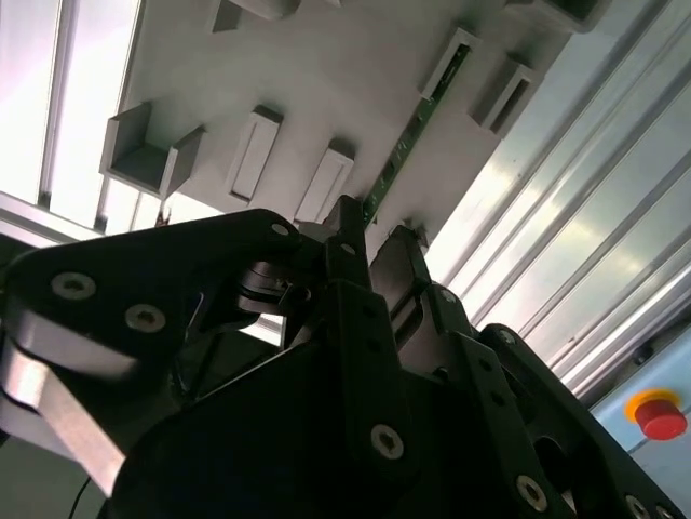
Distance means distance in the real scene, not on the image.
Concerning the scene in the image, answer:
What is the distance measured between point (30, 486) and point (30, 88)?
1449 mm

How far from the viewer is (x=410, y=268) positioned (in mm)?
136

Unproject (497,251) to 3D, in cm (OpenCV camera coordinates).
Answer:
(10.6, -0.3, 29.6)

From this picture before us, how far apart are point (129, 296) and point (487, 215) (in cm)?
24.9

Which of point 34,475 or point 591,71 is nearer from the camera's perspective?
point 591,71

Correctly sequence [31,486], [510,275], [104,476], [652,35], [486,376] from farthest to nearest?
[31,486], [510,275], [652,35], [486,376], [104,476]

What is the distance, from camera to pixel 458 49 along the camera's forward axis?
0.21 meters

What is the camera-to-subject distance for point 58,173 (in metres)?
0.28

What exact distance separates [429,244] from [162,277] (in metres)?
0.23

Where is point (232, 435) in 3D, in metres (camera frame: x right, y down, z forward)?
(-0.017, 0.027, 0.064)

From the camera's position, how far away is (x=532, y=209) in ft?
0.91

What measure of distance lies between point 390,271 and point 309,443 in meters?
0.09

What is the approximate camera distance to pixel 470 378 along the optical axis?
0.09m

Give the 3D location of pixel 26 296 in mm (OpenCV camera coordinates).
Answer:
(-49, 6, 65)

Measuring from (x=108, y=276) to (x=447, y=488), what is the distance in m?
0.07

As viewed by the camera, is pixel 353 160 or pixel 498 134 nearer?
pixel 498 134

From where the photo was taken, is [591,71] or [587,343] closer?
[591,71]

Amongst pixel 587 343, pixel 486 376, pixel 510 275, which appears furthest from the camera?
pixel 587 343

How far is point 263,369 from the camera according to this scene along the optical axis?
7.7 cm

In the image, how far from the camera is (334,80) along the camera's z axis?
0.24 meters

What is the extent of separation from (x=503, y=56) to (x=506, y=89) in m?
0.03

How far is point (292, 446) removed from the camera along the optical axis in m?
0.07

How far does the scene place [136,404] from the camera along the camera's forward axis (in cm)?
6.8
